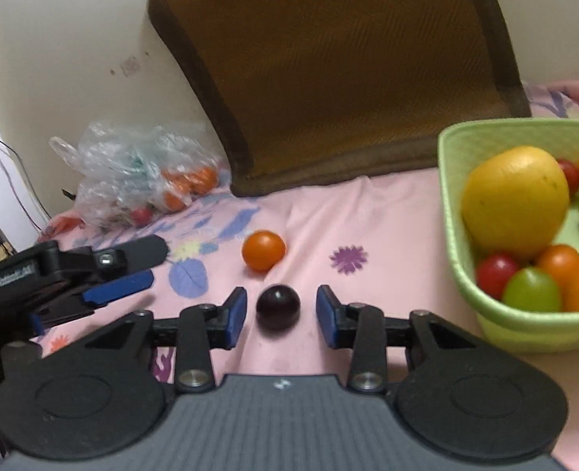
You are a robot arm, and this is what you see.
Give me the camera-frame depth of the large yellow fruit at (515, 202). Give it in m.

That's 0.107 metres.

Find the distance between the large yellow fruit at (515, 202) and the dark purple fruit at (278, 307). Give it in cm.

Somewhere around 13.3 centimetres.

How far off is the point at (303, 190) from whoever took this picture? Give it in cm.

Estimated at 28.9 centimetres.

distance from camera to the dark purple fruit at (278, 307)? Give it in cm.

15.4 centimetres or so.

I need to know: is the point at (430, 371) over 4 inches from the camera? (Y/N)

N

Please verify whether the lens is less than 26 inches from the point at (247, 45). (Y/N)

Y

